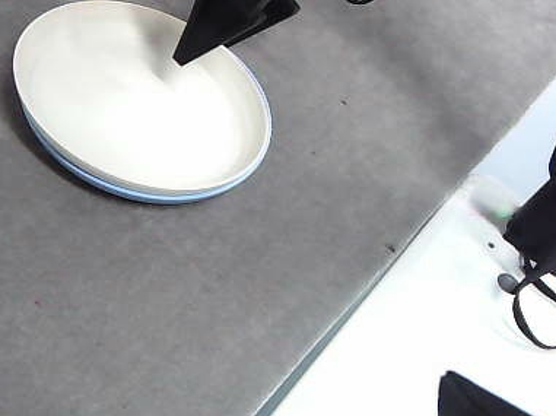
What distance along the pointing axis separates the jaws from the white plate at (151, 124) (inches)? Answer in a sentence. In the gripper's forward direction, the gap from the tips to the white plate at (151, 124) measures 16.5 in.
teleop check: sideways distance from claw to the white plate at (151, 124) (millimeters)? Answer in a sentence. Taken left-right from the claw, the white plate at (151, 124) is located 48 mm to the left.
